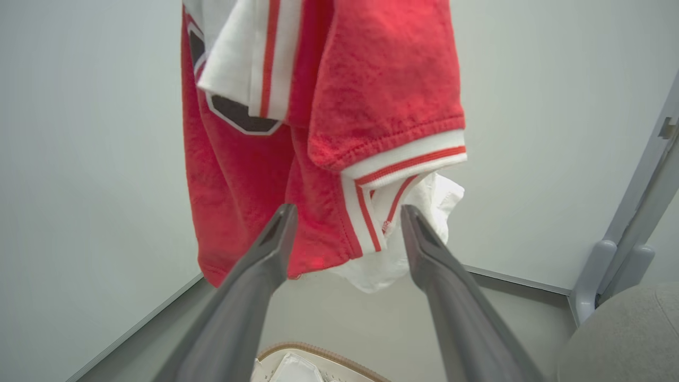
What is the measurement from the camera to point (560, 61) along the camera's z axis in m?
0.473

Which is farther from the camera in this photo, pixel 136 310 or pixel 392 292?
pixel 392 292

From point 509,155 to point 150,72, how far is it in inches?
32.32

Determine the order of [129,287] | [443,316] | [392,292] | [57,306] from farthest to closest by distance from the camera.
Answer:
[392,292], [129,287], [57,306], [443,316]

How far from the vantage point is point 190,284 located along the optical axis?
28.77 inches

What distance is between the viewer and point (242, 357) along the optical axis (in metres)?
0.064

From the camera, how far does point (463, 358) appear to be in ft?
0.189

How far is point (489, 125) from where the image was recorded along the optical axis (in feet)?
1.872

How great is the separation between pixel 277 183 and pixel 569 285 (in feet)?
2.650

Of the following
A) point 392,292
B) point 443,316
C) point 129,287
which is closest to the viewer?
point 443,316

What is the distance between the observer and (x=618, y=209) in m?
0.529

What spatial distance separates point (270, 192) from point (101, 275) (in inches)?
23.54

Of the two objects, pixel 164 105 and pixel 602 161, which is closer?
pixel 602 161

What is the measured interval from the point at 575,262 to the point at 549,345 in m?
0.210

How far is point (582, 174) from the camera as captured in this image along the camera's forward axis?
53.3 cm

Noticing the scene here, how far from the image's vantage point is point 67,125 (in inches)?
17.27

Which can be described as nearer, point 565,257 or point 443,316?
point 443,316

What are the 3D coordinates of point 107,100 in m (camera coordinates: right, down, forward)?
(-0.462, -0.216, 0.490)

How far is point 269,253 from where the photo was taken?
8.5 cm

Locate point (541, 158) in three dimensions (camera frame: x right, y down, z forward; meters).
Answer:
(0.434, -0.112, 0.554)

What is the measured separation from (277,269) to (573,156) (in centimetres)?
68.4

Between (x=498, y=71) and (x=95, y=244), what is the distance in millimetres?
895

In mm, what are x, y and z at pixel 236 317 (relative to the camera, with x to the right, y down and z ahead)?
(-27, 28, 67)
